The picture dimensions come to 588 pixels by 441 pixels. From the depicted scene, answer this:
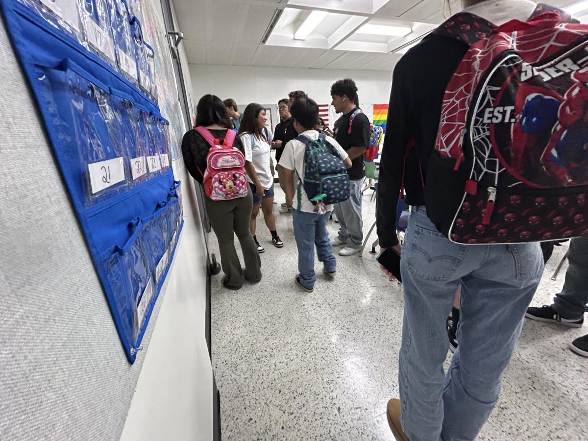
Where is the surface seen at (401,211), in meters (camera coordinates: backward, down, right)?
(-1.78, -0.06, 0.78)

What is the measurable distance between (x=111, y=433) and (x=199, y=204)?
238 cm

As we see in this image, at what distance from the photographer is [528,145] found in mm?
429

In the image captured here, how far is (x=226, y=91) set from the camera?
17.3 ft

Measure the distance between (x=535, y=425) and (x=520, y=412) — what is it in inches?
2.0

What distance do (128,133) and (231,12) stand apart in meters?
3.50

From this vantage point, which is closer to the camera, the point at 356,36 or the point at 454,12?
the point at 454,12

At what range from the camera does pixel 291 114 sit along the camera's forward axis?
145cm

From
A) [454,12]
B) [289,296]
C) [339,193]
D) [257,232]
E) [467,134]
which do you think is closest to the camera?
[467,134]

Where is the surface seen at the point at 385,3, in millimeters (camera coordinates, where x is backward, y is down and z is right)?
(-2980, -2646, 1119)

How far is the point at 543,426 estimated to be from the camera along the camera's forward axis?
3.13 feet

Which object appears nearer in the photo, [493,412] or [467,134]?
[467,134]

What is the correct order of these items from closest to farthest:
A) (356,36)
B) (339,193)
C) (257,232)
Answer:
(339,193) < (257,232) < (356,36)

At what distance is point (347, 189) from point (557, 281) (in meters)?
1.72

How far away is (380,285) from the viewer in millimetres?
1867

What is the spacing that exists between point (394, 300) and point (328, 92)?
222 inches

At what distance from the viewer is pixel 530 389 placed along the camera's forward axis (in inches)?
42.8

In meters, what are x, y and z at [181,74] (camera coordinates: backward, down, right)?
(-2.32, -1.39, -1.07)

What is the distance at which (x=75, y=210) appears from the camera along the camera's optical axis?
261 millimetres

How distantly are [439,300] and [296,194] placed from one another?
1.05 m

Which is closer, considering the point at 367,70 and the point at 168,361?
the point at 168,361

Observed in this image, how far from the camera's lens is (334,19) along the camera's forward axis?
3828 mm

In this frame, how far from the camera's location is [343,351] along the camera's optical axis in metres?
1.32
